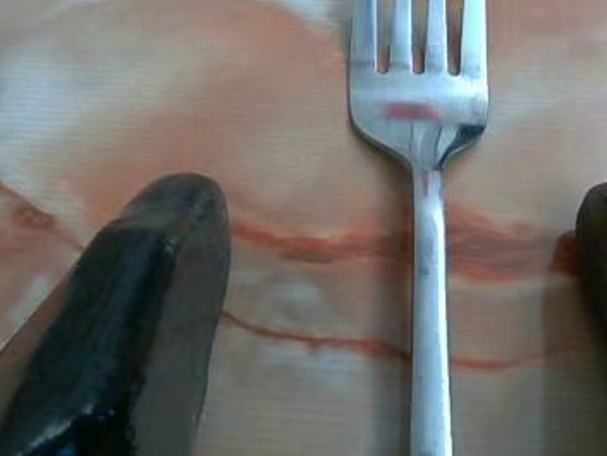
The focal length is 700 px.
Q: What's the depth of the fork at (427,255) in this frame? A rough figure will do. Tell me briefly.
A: 0.10 metres.
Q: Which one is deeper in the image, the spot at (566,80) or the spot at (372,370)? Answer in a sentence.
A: That's the spot at (566,80).
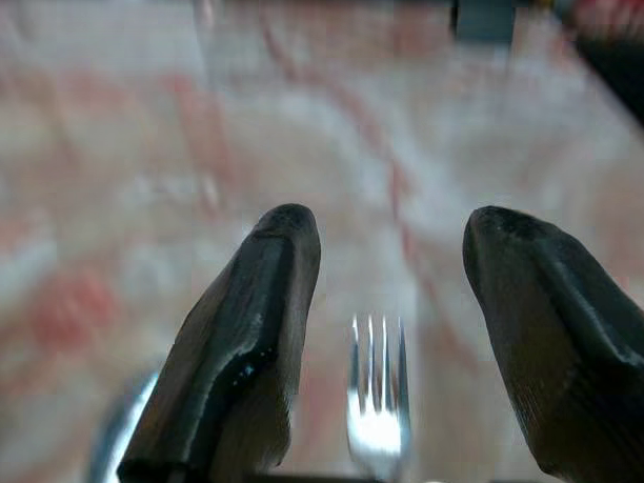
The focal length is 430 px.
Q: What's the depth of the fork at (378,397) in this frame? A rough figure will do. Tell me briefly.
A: 0.17 metres.
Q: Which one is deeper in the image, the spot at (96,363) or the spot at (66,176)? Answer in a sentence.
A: That's the spot at (66,176).
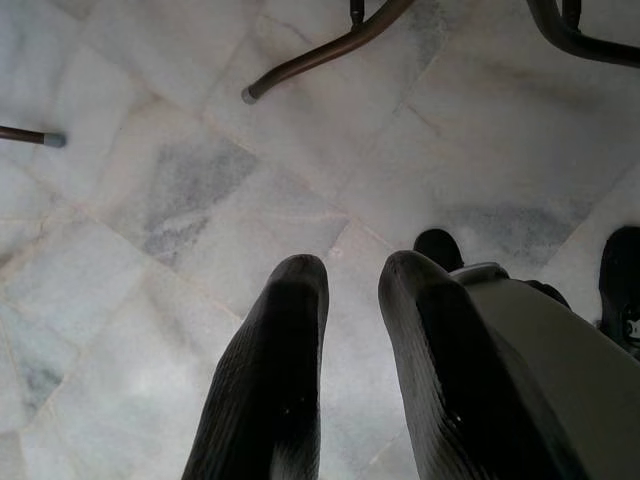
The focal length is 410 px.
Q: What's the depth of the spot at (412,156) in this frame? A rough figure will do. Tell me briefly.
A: 0.64 metres.
